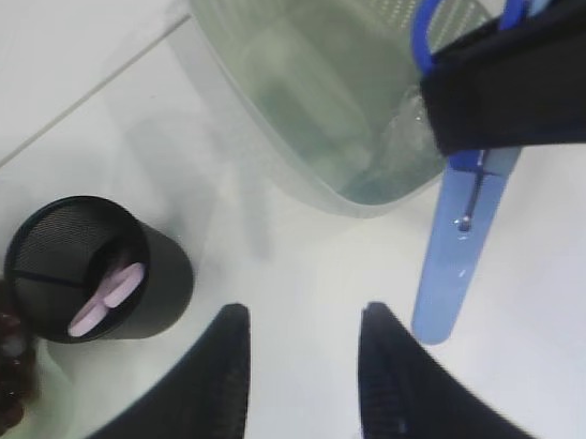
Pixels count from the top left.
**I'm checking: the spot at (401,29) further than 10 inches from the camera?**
yep

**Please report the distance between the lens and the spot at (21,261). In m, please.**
0.305

